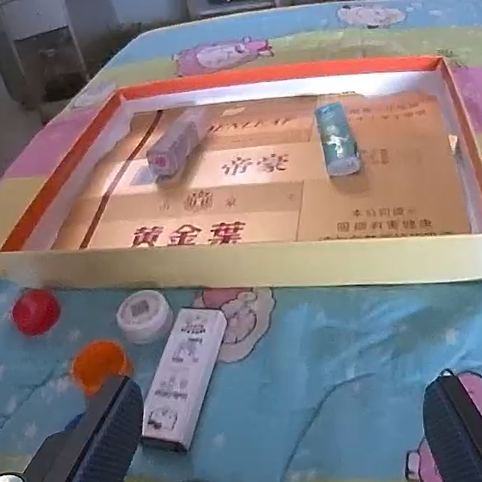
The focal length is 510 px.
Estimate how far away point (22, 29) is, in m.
1.764
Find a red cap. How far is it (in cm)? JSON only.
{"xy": [34, 312], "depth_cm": 27.9}
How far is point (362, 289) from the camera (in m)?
0.266
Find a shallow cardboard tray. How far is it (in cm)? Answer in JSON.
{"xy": [264, 271], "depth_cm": 27.1}
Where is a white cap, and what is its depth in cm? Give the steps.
Position in the image: (142, 316)
Edge pixels: (120, 329), (169, 304)
Size in the image = sqrt((169 - 120)^2 + (329 - 304)^2) = 55 px
True size: about 3.0 cm
Depth = focal length * true size / size in the image = 510 * 3.0 / 55 = 27.8 cm
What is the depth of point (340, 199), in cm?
32.2
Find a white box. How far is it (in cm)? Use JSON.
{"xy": [183, 380], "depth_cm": 23.1}
